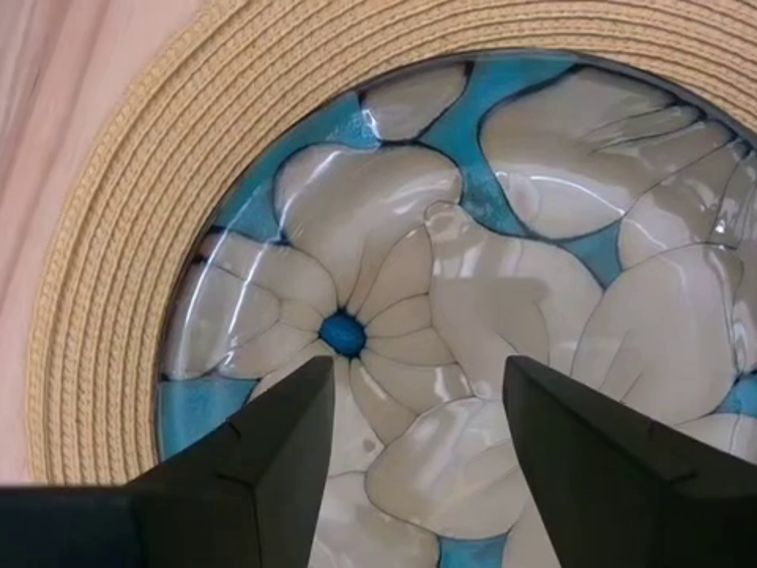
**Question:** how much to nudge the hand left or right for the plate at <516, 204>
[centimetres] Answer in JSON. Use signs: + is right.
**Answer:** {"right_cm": 3.6}

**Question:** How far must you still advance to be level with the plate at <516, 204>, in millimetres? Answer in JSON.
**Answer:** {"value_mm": 65}

